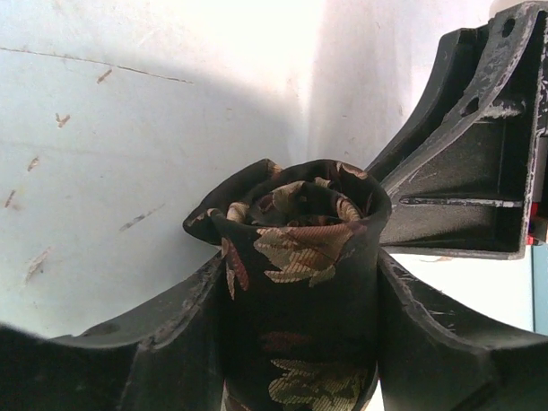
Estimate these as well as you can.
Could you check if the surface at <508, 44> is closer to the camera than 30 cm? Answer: Yes
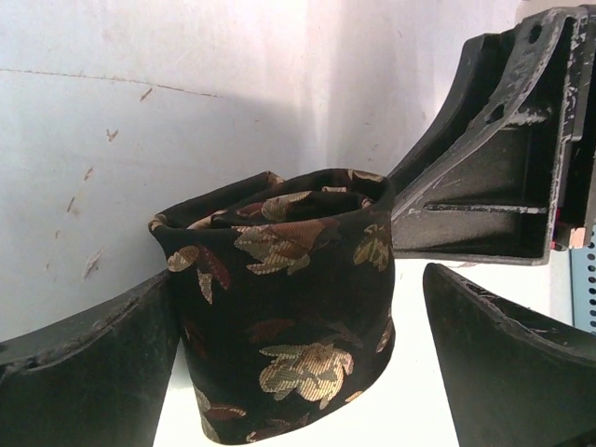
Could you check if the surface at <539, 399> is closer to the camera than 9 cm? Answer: Yes
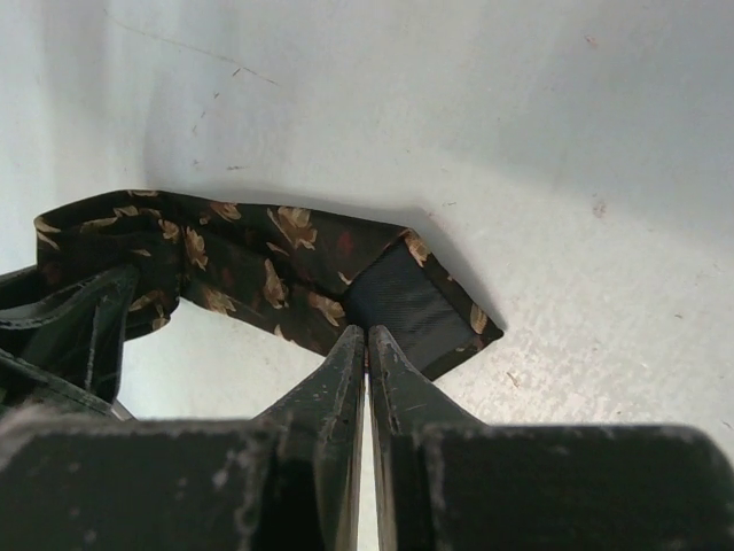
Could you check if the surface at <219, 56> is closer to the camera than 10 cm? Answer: No
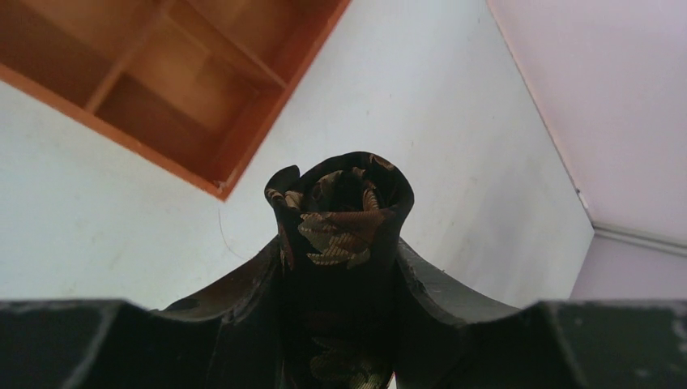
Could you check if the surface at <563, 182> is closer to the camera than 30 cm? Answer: No
